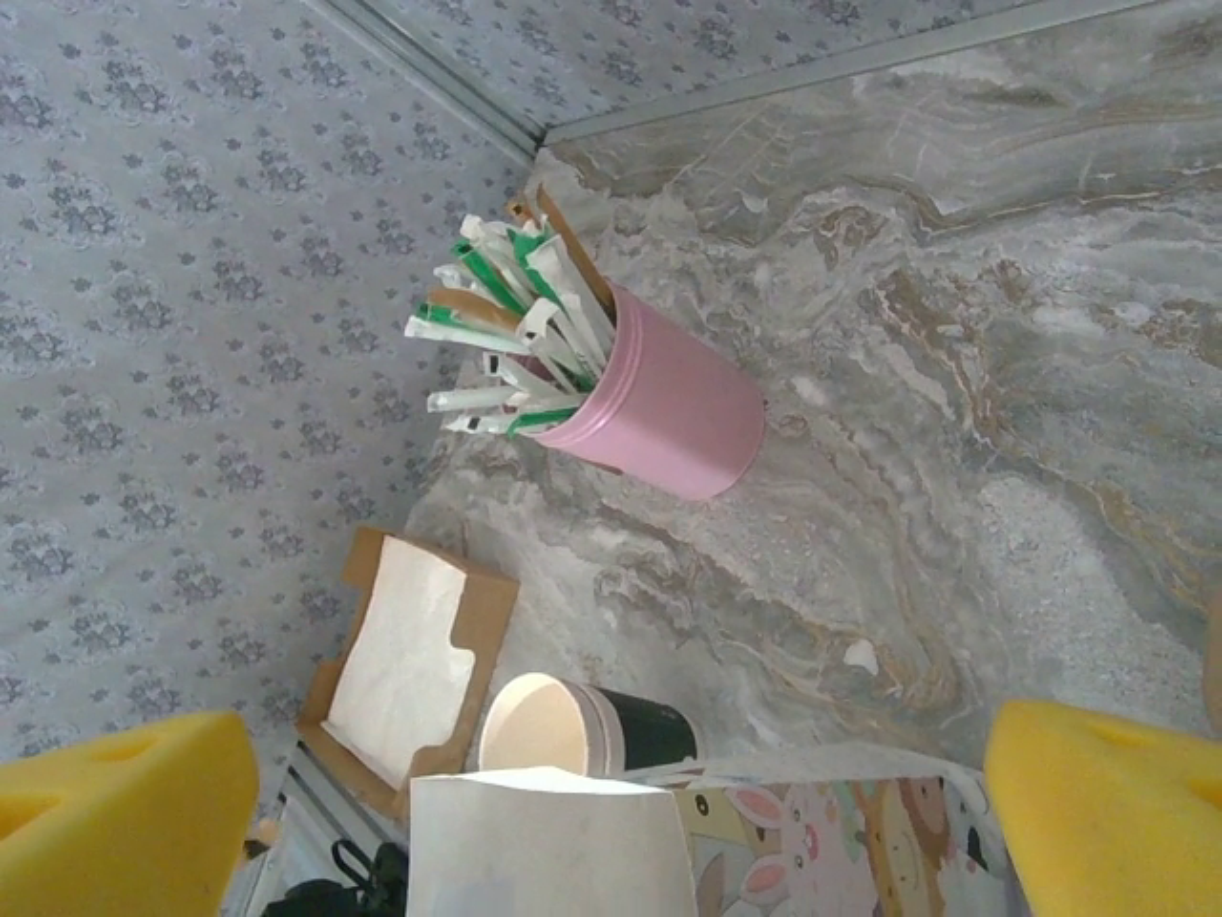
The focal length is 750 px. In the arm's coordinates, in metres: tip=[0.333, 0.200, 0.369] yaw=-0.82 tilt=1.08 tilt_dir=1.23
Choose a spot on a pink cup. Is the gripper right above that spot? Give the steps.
Pink cup: at (673, 415)
Going straight down, the gripper lands at: (1137, 795)
Offset right in the image ~ -0.171 m
Offset up in the image ~ 0.221 m
Image right, in the arm's axes = (cos(yaw), sin(yaw)) = (cos(-0.82), sin(-0.82)) = (0.682, -0.731)
Image up, in the arm's axes = (-sin(yaw), cos(yaw)) = (0.731, 0.682)
Move = offset right * image right + offset up * image up = -0.171 * (0.682, -0.731) + 0.221 * (0.731, 0.682) = (0.045, 0.276) m
Goal = tip + move = (0.333, 0.200) + (0.045, 0.276) = (0.378, 0.476) m
Length of the move = sqrt(0.045**2 + 0.276**2) = 0.280 m
Lined up (within 0.02 m)? 0.280 >= 0.02, so no
